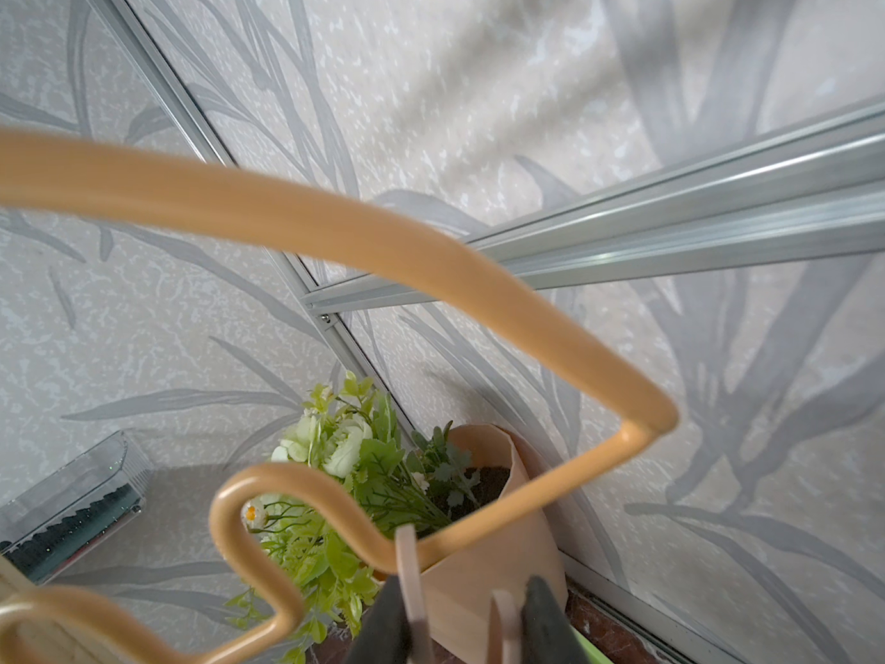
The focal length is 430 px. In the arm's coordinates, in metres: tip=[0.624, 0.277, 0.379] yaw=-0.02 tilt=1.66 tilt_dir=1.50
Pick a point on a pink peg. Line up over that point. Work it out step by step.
Pink peg: at (412, 591)
Where the gripper would land: (464, 592)
Gap right in the image ~ -0.004 m
Gap up in the image ~ -0.009 m
Image right, in the arm's axes = (cos(yaw), sin(yaw)) = (cos(-0.02), sin(-0.02)) = (1.000, -0.020)
Image up, in the arm's axes = (-sin(yaw), cos(yaw)) = (0.020, 1.000)
Move = gap right * image right + gap up * image up = -0.004 * (1.000, -0.020) + (-0.009) * (0.020, 1.000) = (-0.004, -0.009) m
Goal = tip + move = (0.624, 0.277) + (-0.004, -0.009) = (0.620, 0.268) m
Distance to move = sqrt((-0.004)**2 + (-0.009)**2) = 0.010 m
Lined up to begin with (within 0.02 m)? 0.010 < 0.02, so yes
